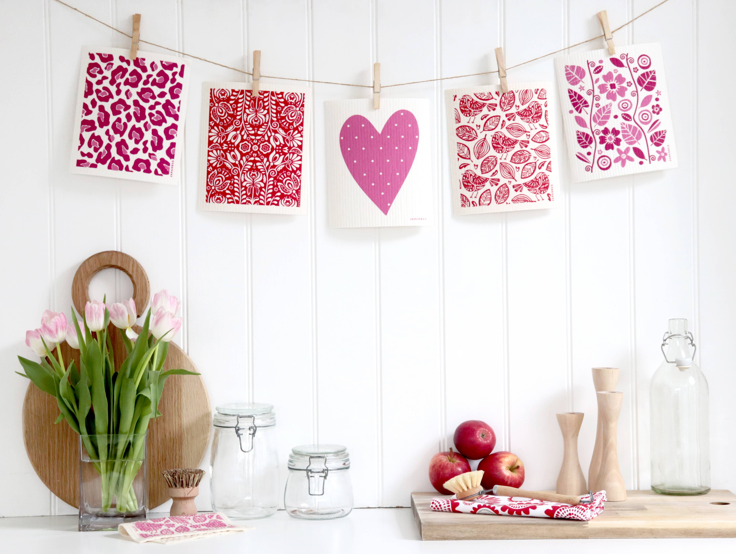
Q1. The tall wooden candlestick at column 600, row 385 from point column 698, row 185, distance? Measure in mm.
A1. ~393 millimeters

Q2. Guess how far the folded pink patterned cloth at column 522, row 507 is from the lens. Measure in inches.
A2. ~60.0 inches

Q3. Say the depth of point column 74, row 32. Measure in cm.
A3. ~169.6 centimeters

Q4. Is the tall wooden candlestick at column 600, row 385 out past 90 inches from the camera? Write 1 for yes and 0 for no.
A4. 0

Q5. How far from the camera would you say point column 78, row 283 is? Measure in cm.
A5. ~166.9 centimeters

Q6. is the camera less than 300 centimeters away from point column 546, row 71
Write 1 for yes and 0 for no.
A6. 1

